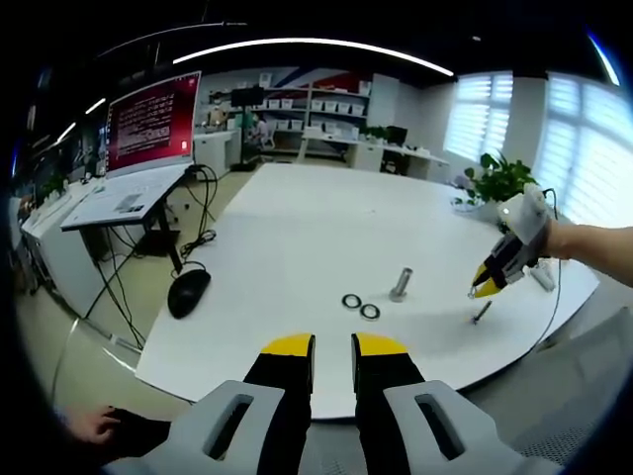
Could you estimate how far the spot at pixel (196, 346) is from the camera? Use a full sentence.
The z-distance from the camera to the spot at pixel (196, 346) is 24.1 cm.
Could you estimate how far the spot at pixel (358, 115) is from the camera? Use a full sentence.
The z-distance from the camera to the spot at pixel (358, 115) is 438.4 cm.
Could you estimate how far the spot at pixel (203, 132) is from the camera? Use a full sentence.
The z-distance from the camera to the spot at pixel (203, 132) is 374.0 cm.
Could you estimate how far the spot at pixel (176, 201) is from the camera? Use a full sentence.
The z-distance from the camera to the spot at pixel (176, 201) is 239.8 cm.
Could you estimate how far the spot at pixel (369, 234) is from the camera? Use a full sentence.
The z-distance from the camera to the spot at pixel (369, 234) is 57.5 cm.
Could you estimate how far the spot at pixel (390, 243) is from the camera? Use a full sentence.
The z-distance from the camera to the spot at pixel (390, 243) is 54.5 cm.
